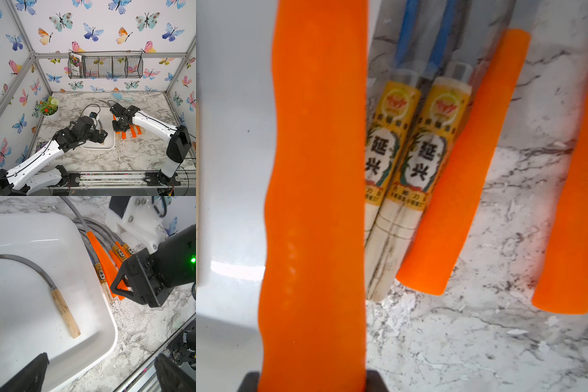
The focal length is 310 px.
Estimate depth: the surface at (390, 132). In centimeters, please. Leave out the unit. 18.0
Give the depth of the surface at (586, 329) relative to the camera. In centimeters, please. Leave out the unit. 24.4
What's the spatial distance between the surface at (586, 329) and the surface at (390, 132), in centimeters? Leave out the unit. 18.1
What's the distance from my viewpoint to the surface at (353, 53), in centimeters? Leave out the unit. 8.3
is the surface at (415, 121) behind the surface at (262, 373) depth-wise Yes.
